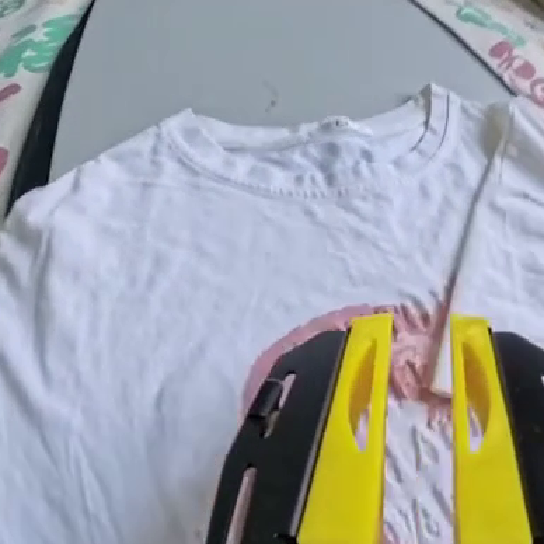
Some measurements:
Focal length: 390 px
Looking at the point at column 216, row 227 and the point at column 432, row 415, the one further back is the point at column 216, row 227.
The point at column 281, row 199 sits three hundred sixty-eight millimetres from the camera.
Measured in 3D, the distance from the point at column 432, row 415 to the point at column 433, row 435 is fifteen millimetres.
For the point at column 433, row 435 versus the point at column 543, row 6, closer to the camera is the point at column 433, row 435.
